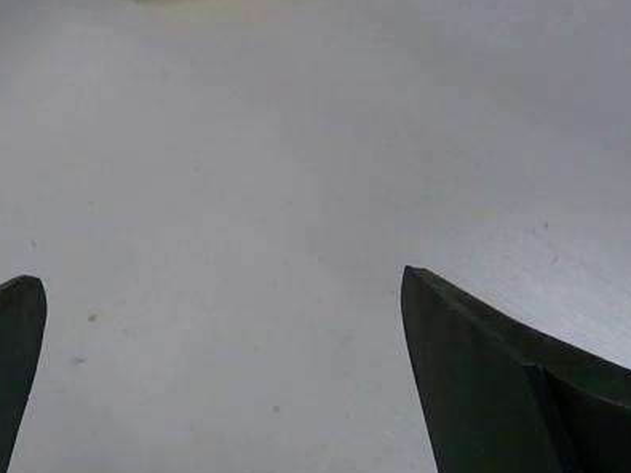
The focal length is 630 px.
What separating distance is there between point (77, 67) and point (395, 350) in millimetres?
298

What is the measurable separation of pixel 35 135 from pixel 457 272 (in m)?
0.300

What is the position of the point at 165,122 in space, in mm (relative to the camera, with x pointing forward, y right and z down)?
(414, -101, -77)

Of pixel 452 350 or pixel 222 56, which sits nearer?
pixel 452 350

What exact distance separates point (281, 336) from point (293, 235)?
5.9 cm

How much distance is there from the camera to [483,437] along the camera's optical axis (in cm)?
10.5

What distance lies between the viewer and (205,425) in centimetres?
35.3

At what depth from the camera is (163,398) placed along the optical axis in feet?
1.184

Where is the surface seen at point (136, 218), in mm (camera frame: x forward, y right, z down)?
(397, -115, -12)

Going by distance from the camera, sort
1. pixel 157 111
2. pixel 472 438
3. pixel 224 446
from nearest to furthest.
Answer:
1. pixel 472 438
2. pixel 224 446
3. pixel 157 111

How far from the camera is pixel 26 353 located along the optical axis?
0.132 meters

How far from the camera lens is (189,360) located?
0.365 m

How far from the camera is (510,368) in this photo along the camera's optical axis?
0.094 m

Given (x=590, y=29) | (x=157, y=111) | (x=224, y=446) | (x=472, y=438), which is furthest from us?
(x=157, y=111)

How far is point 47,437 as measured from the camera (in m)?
0.365

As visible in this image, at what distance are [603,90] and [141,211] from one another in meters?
0.283

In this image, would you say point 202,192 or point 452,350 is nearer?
point 452,350

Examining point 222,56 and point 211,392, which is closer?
point 211,392

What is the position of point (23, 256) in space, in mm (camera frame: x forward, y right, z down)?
(403, -195, 14)

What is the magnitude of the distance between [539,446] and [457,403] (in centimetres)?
3.2

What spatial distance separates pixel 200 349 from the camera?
1.199 ft

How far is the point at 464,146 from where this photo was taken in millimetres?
376

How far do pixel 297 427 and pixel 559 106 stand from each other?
233 millimetres
